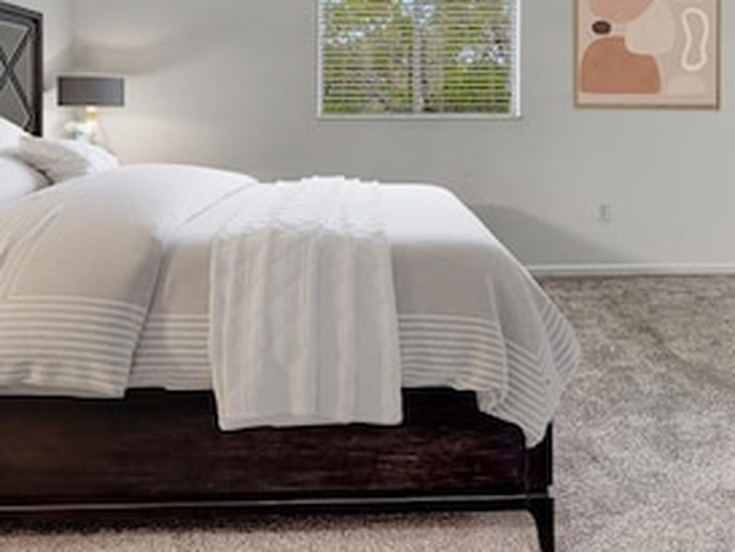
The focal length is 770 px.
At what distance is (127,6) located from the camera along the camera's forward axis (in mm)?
4528

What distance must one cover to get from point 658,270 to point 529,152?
3.65 ft

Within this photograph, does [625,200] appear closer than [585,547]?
No

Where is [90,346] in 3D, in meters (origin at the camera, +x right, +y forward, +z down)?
(-0.59, 1.73, 0.14)

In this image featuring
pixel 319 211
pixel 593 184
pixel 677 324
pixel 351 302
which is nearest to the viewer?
pixel 351 302

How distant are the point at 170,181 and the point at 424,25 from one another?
2.72m

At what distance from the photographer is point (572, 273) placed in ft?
15.7

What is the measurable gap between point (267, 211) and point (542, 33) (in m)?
2.99

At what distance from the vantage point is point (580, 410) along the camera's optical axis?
2649 mm

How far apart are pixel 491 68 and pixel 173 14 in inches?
77.9

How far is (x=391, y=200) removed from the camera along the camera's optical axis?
2547 millimetres

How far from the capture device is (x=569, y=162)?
15.3ft

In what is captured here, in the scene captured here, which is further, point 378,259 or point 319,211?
point 319,211

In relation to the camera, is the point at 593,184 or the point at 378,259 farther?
the point at 593,184

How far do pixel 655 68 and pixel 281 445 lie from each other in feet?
12.3

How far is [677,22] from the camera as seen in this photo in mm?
4492

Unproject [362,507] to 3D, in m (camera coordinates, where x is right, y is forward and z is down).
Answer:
(0.00, 1.90, 0.53)

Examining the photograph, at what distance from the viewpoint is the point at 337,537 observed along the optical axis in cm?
193

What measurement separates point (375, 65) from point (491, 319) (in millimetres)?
3196

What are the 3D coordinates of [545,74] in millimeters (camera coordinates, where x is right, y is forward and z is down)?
(1115, 4582, -1265)

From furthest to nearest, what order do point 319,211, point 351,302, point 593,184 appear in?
point 593,184, point 319,211, point 351,302

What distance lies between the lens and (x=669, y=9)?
4479 mm

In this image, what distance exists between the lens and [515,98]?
15.2 feet
